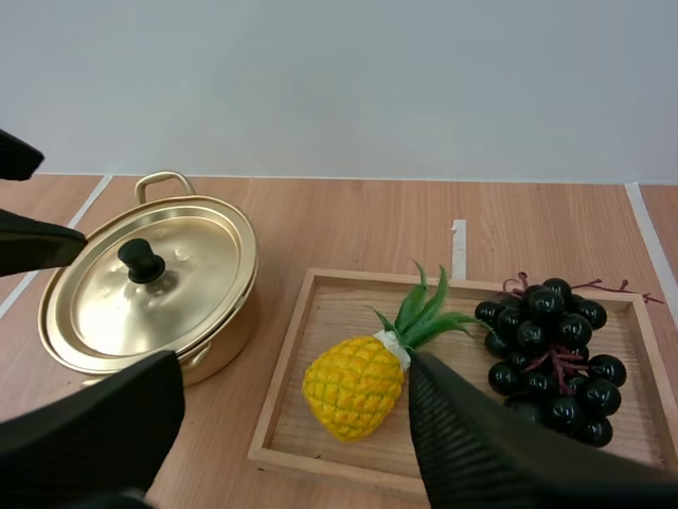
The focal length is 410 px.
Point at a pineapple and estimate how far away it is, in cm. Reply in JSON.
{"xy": [352, 387], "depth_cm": 24.5}
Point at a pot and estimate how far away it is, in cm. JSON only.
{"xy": [161, 280], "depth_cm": 30.7}
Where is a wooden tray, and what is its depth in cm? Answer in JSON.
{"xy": [333, 312], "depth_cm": 34.8}
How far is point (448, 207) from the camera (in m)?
0.420
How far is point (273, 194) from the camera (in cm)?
47.2
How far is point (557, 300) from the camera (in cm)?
25.7
